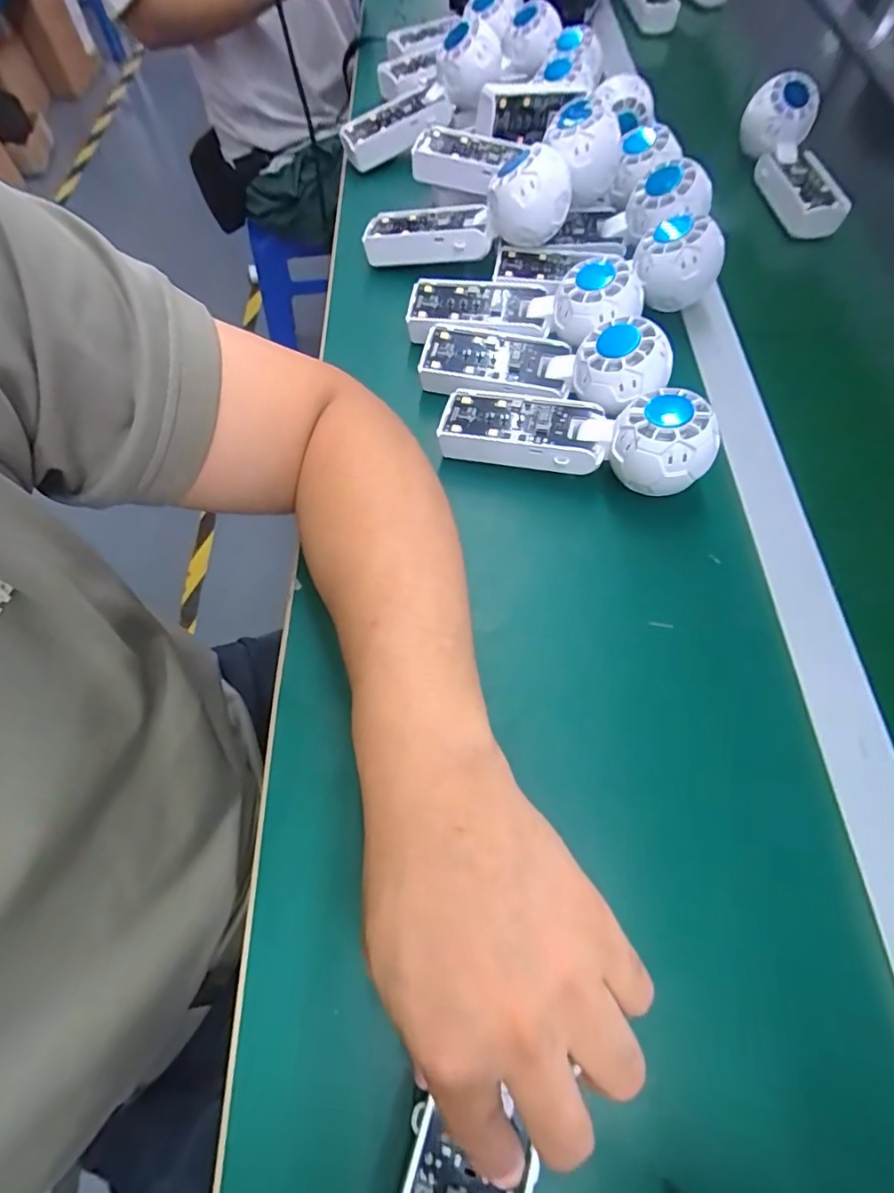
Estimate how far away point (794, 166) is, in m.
0.478
